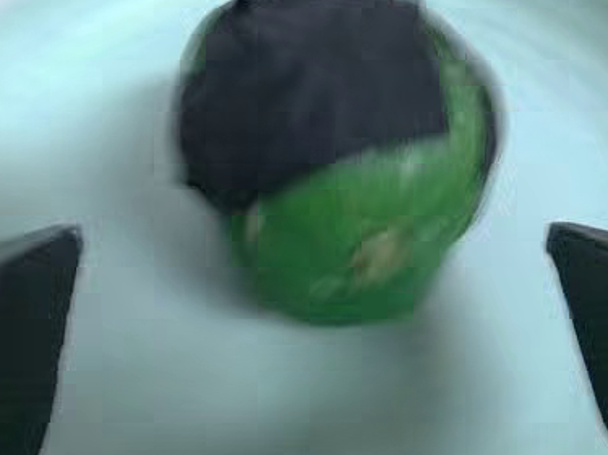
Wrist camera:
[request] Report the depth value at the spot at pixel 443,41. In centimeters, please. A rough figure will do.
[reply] 11 centimeters
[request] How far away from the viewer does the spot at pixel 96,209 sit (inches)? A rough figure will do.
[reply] 6 inches
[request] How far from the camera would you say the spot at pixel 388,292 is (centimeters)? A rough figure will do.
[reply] 12 centimeters
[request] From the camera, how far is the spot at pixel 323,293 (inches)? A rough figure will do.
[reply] 5 inches
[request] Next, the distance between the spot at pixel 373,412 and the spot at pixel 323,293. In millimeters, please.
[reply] 24 millimeters
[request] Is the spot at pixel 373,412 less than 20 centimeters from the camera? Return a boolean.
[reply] true
